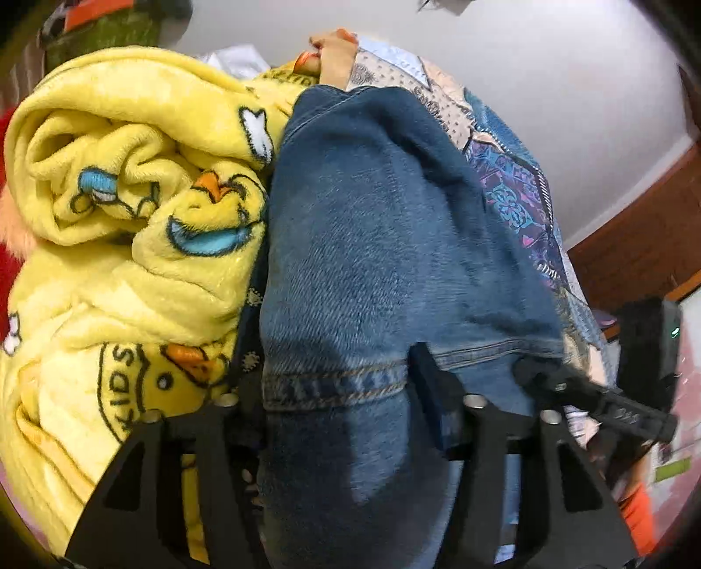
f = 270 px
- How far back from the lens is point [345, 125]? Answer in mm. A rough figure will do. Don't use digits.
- one hundred thirty-one millimetres
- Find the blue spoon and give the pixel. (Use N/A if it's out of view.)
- N/A
